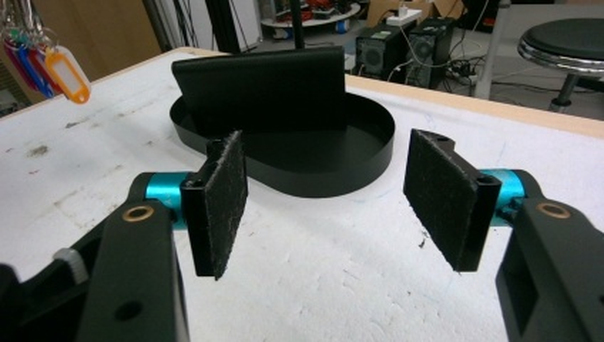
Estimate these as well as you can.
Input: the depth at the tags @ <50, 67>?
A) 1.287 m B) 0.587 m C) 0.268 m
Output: C)
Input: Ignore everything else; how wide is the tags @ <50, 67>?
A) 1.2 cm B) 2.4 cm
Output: B)
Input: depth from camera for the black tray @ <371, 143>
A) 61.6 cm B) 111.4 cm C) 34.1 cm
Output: C)
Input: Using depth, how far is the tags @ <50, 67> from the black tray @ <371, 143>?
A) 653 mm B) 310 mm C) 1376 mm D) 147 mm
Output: B)
